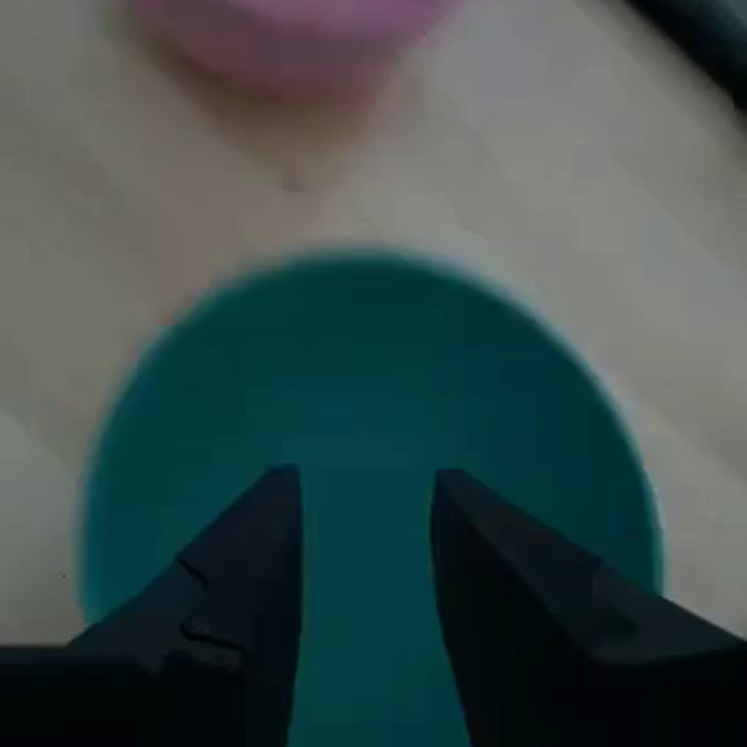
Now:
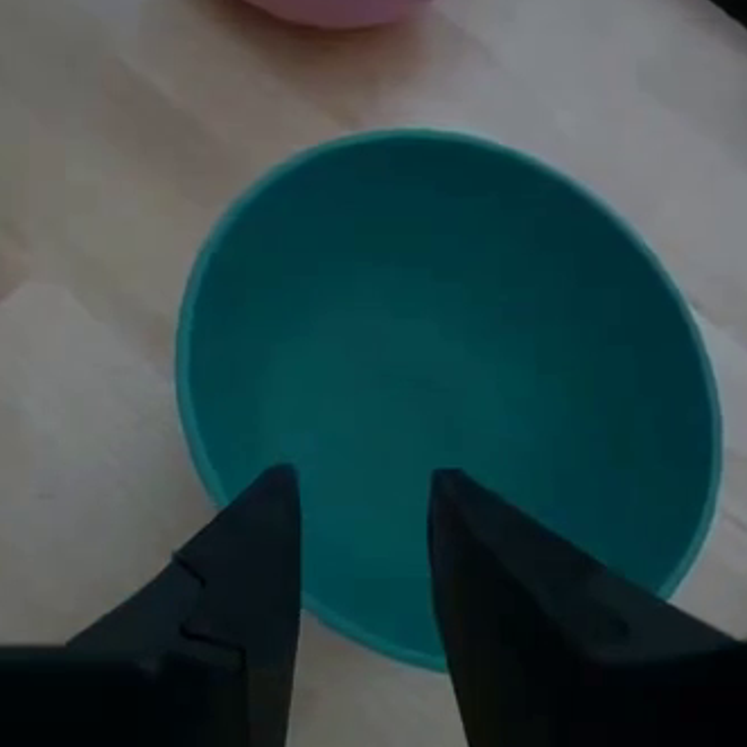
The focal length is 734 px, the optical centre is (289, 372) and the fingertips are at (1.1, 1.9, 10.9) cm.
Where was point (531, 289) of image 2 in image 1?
[475, 402]
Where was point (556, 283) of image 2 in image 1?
[501, 399]
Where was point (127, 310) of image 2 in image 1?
[39, 405]
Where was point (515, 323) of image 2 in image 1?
[457, 433]
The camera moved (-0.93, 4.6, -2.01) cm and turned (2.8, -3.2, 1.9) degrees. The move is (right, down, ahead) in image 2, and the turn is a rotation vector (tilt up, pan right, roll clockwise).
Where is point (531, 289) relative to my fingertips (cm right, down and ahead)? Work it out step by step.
Same point in image 1: (475, 402)
Lens distortion: small
With the camera's turn undone = (475, 402) rotated by (-2.8, 3.2, -1.9) degrees = (521, 432)
Parallax in y = 432 - 289 = 143 px
Pixels from centre = 432 - 372 = 60 px
Depth = (focal length * move down - pixels from centre * move ahead) / parallax = (734 * 4.6 - 60 * (-2.01)) / 143 = (3376.4 - (-120.6)) / 143 = 3497 / 143 = 24.5 cm
Right of the camera = (x - centre x) * depth / focal length = (531 - 289) * 24.5 / 734 = 8.1 cm
Down from the camera = (y - centre y) * depth / focal length = (289 - 372) * 24.5 / 734 = -2.8 cm
From the fingertips = (right, down, depth) - fingertips = (8.1, -2.8, 24.5) - (1.1, 1.9, 10.9) = (7.0, -4.7, 13.6) cm
Between the fingers? no
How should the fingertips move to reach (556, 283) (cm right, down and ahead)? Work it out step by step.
Same point in image 1: (501, 399)
Lens distortion: small
With the camera's turn undone = (501, 399) rotated by (-2.8, 3.2, -1.9) degrees = (548, 428)
Parallax in y = 428 - 283 = 145 px
Pixels from centre = 428 - 372 = 56 px
Depth = (focal length * move down - pixels from centre * move ahead) / parallax = (734 * 4.6 - 56 * (-2.01)) / 145 = (3376.4 - (-112.56)) / 145 = 3488.96 / 145 = 24.1 cm
Right of the camera = (x - centre x) * depth / focal length = (556 - 289) * 24.1 / 734 = 8.8 cm
Down from the camera = (y - centre y) * depth / focal length = (283 - 372) * 24.1 / 734 = -2.9 cm
From the fingertips = (right, down, depth) - fingertips = (8.8, -2.9, 24.1) - (1.1, 1.9, 10.9) = (7.7, -4.8, 13.2) cm
Between the fingers? no
